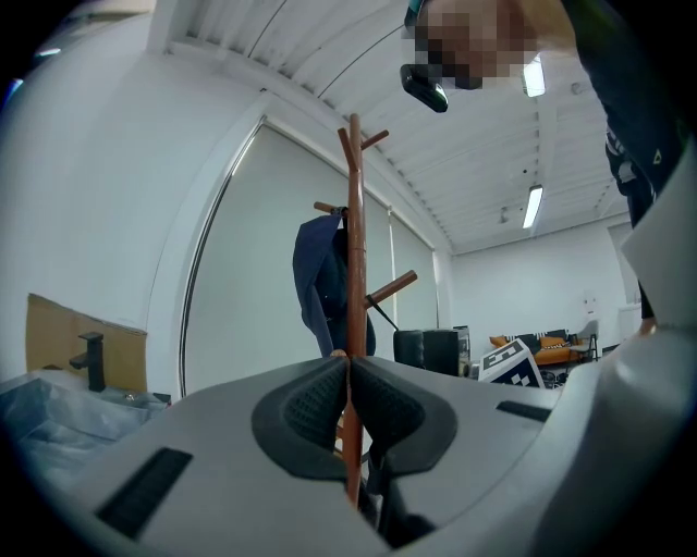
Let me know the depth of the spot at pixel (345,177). 1.68 m
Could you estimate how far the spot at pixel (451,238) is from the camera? 3.63 m
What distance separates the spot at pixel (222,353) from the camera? 0.70 m
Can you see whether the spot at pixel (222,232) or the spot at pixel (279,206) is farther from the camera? the spot at pixel (279,206)
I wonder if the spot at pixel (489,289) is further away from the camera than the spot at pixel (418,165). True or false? true
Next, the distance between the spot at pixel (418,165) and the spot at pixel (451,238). 2.44 m
